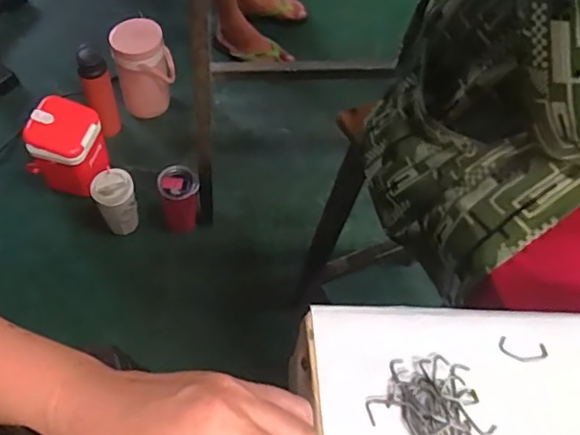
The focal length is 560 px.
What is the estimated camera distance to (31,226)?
1407 millimetres

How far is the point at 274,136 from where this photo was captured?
166.5 cm

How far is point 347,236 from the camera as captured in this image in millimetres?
1560

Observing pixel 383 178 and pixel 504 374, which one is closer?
pixel 504 374

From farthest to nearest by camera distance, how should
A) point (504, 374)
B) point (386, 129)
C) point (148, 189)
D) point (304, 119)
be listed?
1. point (304, 119)
2. point (148, 189)
3. point (386, 129)
4. point (504, 374)

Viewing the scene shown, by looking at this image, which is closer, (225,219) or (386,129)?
(386,129)

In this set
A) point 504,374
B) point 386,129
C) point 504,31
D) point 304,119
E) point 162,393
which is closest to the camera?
point 162,393

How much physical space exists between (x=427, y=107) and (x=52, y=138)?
0.956m

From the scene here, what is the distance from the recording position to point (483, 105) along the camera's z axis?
0.591 metres

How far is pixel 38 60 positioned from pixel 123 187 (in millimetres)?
803

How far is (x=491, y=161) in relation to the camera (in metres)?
0.588

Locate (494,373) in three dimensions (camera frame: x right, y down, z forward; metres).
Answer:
(0.135, 0.106, 0.439)

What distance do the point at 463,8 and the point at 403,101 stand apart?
0.380 feet

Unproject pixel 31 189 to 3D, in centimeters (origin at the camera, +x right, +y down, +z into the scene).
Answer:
(-69.5, -7.3, 140.9)

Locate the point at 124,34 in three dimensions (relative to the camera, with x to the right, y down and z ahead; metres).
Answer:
(-0.441, -0.490, 1.418)

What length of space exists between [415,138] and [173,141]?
1063mm

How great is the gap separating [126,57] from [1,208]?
1.742 ft

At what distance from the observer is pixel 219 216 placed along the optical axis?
1445 mm

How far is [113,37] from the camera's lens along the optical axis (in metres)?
1.405

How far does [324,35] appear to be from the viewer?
2192 millimetres

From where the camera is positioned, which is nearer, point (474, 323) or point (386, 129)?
point (474, 323)

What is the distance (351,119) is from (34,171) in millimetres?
938

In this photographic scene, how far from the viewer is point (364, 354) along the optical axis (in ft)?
1.418
